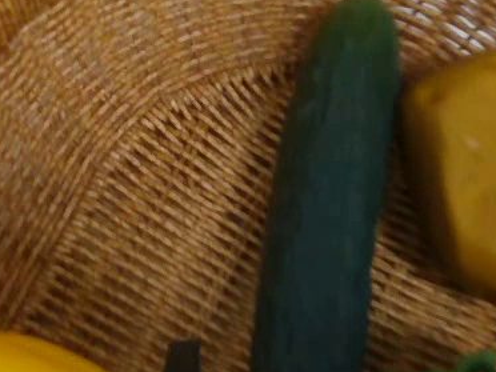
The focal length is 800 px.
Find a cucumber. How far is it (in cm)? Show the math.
Location: (331, 176)
Edges: (267, 230), (374, 243)
Apparent size = sqrt((374 - 267)**2 + (243 - 230)**2) = 108 px
Physical size ~ 3.7 cm
Depth = focal length * physical size / apparent size = 800 * 3.7 / 108 = 27.4 cm
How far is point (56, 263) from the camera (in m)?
0.30
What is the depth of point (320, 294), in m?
0.26
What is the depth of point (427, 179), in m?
0.29
